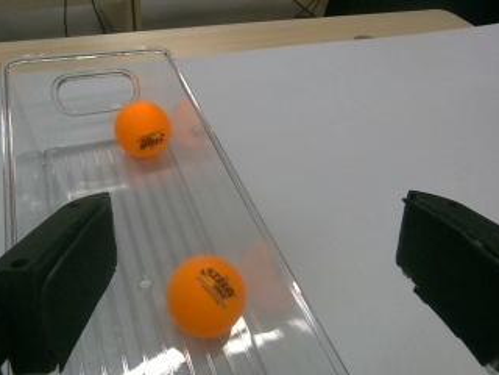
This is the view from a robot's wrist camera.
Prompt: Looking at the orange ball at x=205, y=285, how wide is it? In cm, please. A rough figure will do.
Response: 4

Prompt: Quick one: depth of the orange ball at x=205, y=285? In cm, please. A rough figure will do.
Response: 15

